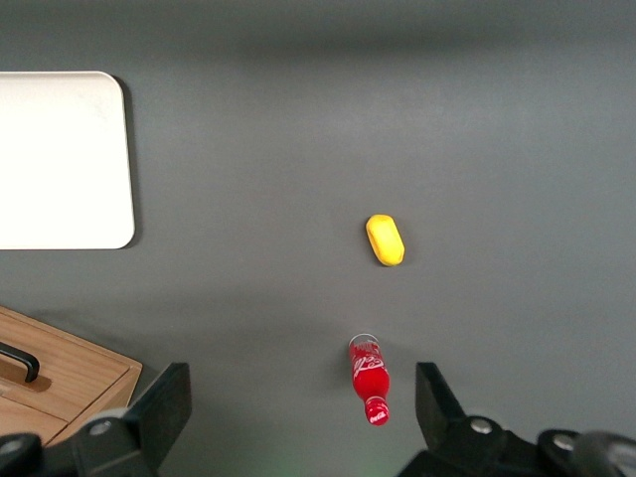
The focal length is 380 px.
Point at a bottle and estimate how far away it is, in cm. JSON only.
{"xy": [370, 375], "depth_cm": 51.8}
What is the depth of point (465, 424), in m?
0.097
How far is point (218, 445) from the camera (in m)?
0.673
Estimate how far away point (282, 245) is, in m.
0.614
